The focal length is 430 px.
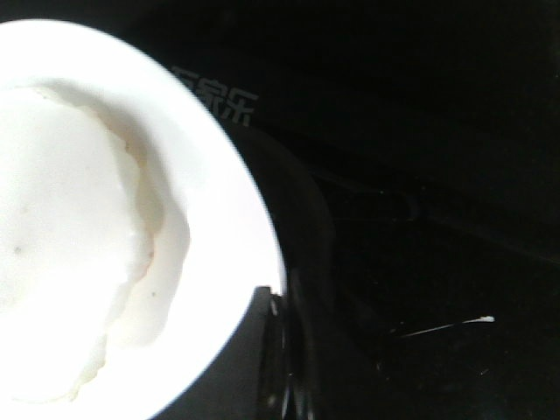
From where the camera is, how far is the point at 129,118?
0.140m

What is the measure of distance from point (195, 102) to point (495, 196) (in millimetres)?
122

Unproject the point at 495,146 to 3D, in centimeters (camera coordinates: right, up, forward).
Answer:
(8.7, 2.1, 17.2)

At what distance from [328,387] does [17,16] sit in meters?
0.246

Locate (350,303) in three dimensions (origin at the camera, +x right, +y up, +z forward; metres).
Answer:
(0.031, -0.043, 0.181)

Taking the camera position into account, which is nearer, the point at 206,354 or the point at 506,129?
the point at 206,354

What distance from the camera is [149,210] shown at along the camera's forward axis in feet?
0.480

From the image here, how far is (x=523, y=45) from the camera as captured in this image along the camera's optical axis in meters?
0.171

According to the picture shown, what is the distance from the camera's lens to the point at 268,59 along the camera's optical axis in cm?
19.1

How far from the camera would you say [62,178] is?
0.148m

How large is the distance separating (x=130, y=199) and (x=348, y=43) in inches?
4.35

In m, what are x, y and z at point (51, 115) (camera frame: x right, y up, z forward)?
(-0.076, 0.028, 0.145)

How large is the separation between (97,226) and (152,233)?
0.018 m

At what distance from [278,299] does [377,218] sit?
0.302 feet

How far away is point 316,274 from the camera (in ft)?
0.526

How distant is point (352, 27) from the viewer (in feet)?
0.602

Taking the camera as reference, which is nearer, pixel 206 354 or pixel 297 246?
pixel 206 354

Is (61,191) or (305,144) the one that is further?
(305,144)

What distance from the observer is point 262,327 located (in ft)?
0.266

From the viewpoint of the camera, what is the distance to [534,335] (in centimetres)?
16.8

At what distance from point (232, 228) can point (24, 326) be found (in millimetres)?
84
